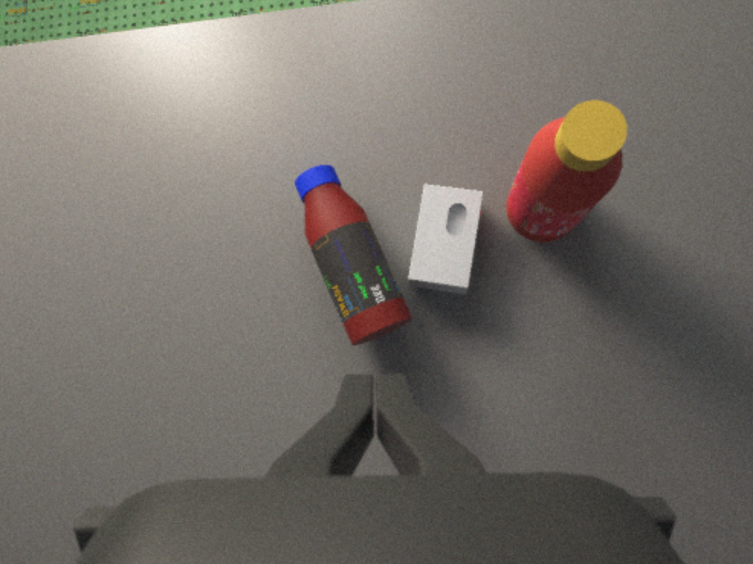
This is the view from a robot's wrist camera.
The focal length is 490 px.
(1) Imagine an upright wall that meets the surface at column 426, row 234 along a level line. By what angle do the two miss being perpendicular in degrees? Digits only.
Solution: 0
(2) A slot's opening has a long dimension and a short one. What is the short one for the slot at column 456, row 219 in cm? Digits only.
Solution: 1.2
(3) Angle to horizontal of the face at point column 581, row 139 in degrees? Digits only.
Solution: 0
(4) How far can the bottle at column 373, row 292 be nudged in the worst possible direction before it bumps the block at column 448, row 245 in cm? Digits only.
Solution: 0.8
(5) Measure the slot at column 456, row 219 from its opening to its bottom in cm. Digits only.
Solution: 0.5
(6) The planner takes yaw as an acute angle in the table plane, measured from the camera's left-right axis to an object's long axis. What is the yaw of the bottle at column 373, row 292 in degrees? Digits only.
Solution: 66
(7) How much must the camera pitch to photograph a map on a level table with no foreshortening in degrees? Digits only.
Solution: 12
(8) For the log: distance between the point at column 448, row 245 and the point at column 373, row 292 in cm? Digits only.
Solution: 6.1
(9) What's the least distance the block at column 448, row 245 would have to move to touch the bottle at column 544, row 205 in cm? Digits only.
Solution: 1.8
